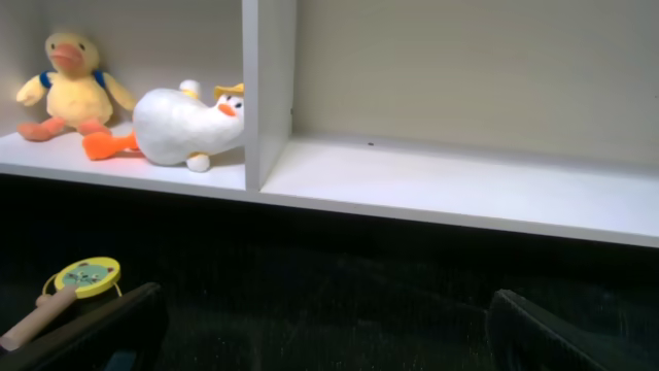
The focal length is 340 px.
From the lens, the spot at pixel (466, 137) is about 48.4 centimeters away.
In camera coordinates, the spot at pixel (501, 36) has a depth of 41.9 centimeters.
Of the spot at pixel (477, 35) and the spot at pixel (92, 236), the one nearer the lens is the spot at pixel (92, 236).
Relative to the camera, the spot at pixel (430, 166) sits at a depth of 40.9 centimeters.
Of the spot at pixel (371, 245) and the spot at pixel (231, 317), the one nearer the lens is the spot at pixel (231, 317).
Between the spot at pixel (477, 35) and the spot at pixel (231, 317), the distance is 42.7 centimeters.
The spot at pixel (501, 36) and the spot at pixel (371, 245) sit about 30.9 centimeters from each other.
